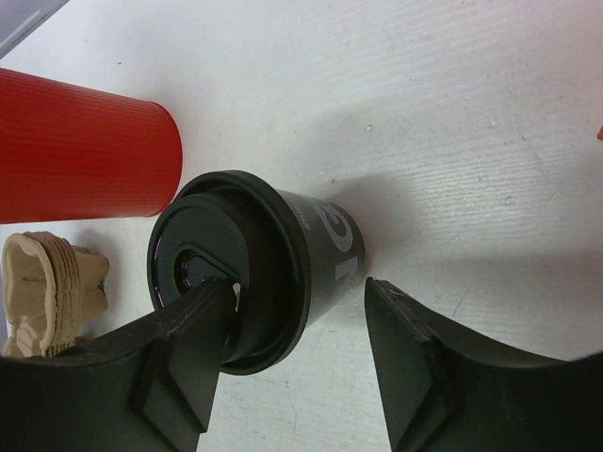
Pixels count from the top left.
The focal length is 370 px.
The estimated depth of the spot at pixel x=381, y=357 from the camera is 13 cm.
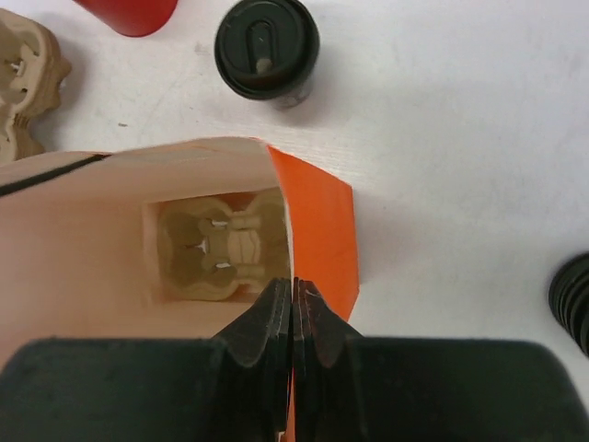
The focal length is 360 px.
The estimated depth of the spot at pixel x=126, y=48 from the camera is 43 cm.
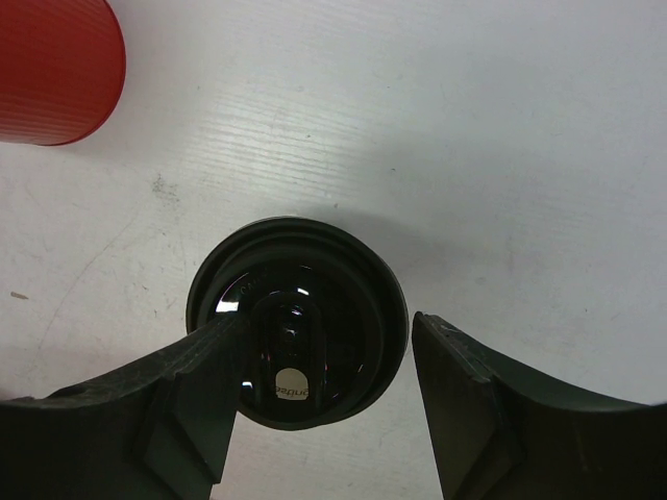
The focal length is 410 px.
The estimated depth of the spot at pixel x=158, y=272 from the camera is 27 cm.
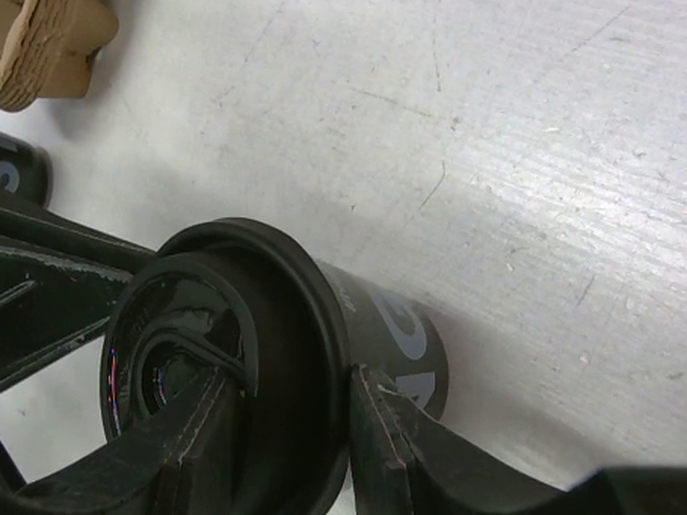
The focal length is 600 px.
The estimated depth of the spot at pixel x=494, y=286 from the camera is 22 cm.
